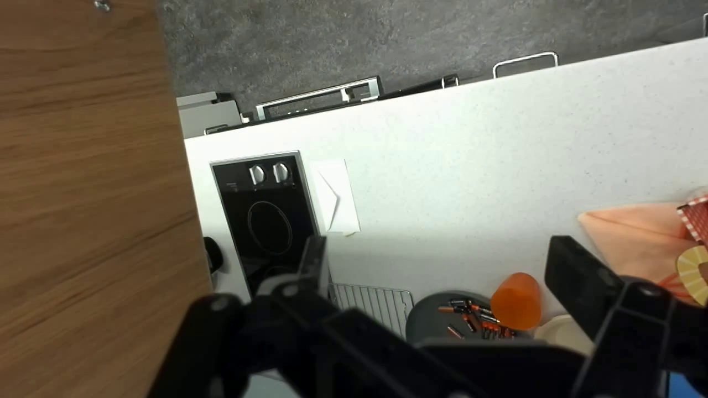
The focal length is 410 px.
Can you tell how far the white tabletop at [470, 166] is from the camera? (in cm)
71 centimetres
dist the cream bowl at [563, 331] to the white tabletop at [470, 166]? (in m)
0.34 metres
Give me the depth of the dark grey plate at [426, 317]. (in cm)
85 centimetres
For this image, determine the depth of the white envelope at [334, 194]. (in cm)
89 centimetres
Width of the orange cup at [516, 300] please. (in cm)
8 centimetres
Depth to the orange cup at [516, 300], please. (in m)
0.67 metres
